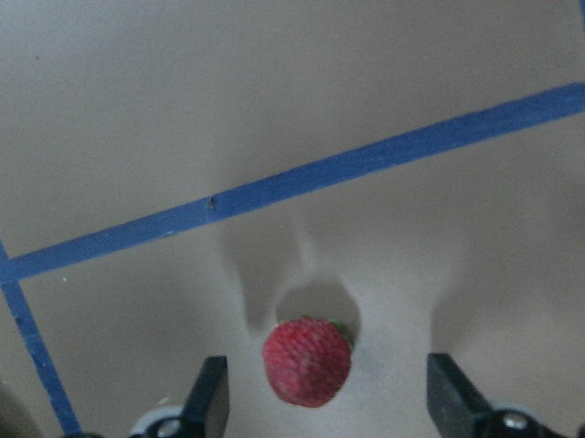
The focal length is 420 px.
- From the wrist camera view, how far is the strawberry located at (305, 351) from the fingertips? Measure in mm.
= 18
